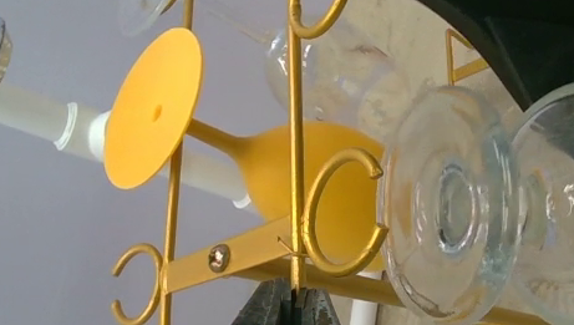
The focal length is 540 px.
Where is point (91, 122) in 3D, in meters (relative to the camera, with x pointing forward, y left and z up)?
(0.360, 0.126, 0.025)

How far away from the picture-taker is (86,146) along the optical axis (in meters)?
0.36

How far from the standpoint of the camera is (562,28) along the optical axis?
0.16 meters

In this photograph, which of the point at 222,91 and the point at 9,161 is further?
the point at 222,91

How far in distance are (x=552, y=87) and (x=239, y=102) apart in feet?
1.72

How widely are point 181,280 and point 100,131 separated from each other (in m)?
0.18

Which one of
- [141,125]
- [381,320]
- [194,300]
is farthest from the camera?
[194,300]

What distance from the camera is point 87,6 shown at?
564mm

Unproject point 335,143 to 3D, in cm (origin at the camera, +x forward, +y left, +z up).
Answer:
(29.1, -2.7, 1.0)

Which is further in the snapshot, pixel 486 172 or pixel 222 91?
pixel 222 91

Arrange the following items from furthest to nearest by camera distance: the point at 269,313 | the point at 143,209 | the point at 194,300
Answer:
1. the point at 194,300
2. the point at 143,209
3. the point at 269,313

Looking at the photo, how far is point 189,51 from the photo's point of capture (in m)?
0.24

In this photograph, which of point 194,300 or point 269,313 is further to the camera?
point 194,300

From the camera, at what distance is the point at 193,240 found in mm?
657

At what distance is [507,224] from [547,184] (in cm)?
2.3

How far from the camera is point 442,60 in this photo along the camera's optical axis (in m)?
0.56

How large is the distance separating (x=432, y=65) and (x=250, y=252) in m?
0.46

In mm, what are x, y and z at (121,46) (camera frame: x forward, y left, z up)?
(588, 173, 120)

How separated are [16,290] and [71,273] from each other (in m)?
0.05

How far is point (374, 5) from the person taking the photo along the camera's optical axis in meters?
0.68

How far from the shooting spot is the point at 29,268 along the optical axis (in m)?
0.56

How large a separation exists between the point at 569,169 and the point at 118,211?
21.28 inches

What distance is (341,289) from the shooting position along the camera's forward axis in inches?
8.61
